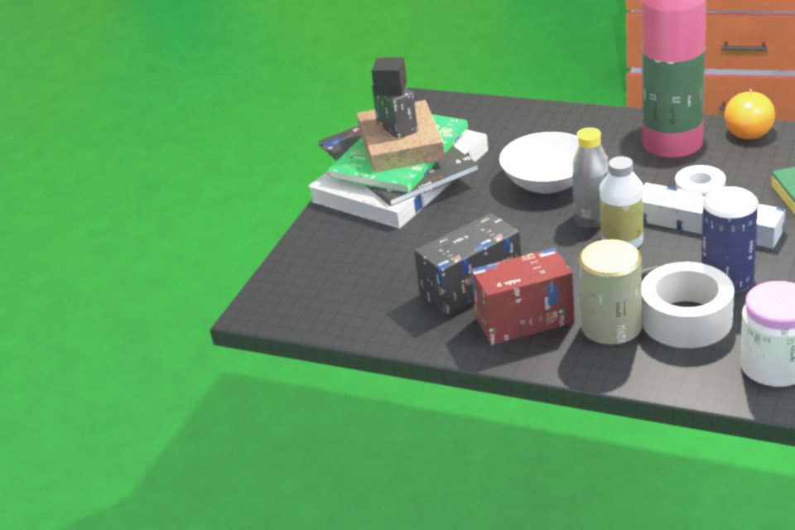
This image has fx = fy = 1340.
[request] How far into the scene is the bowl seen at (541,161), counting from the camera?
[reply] 1.97 m
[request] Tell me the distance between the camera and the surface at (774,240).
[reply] 1.74 m
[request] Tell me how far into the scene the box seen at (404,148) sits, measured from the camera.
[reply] 1.90 m
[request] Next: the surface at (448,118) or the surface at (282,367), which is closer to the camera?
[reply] the surface at (448,118)
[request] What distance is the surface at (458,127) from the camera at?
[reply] 2.00 m
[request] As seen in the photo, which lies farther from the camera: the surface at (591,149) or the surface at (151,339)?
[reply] the surface at (151,339)
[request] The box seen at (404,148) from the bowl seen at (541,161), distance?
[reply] 0.21 m
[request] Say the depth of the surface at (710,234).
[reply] 1.64 m
